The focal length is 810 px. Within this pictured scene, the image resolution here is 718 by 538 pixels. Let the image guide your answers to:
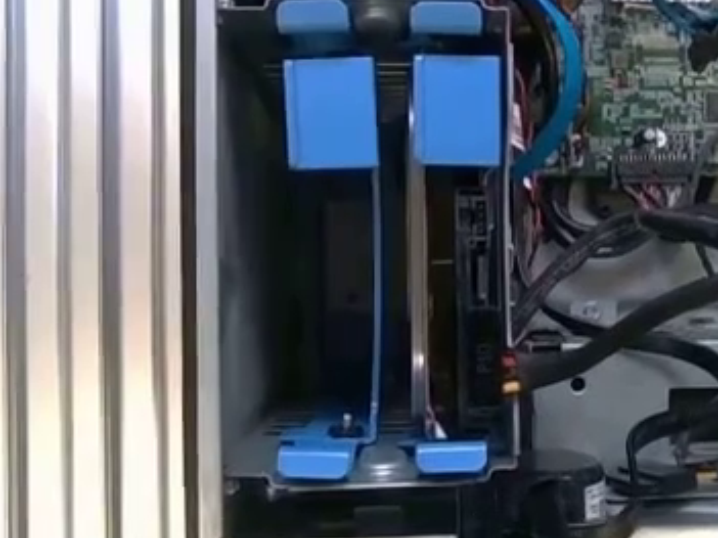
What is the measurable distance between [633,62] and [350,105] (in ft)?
0.591

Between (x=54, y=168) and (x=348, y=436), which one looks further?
(x=54, y=168)

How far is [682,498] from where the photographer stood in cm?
22.5

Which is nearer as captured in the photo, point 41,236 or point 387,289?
point 387,289

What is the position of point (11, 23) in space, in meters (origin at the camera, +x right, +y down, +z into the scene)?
(-0.145, -0.103, 0.353)

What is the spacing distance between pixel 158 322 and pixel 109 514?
8.2 cm

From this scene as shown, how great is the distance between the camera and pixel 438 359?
196 mm

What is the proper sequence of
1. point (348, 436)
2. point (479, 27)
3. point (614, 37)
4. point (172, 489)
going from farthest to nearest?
point (172, 489), point (614, 37), point (348, 436), point (479, 27)

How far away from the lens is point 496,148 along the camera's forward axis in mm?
190

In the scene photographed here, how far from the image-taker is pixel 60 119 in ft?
1.156

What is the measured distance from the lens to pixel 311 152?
192 mm

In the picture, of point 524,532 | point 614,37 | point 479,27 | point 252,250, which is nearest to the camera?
point 524,532

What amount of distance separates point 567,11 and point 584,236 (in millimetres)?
90

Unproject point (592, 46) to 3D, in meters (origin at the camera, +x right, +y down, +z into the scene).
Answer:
(0.096, -0.092, 0.324)

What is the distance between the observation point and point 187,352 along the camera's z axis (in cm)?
18.2

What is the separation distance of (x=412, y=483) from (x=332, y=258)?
0.157 m

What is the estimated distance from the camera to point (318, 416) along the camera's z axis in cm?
24.5

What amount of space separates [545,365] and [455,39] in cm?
8.2

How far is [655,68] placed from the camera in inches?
12.72

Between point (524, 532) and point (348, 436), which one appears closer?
point (524, 532)

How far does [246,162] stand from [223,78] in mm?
34

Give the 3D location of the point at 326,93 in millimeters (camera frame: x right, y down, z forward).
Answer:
(-7, -41, 192)

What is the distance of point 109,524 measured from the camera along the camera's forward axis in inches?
13.64
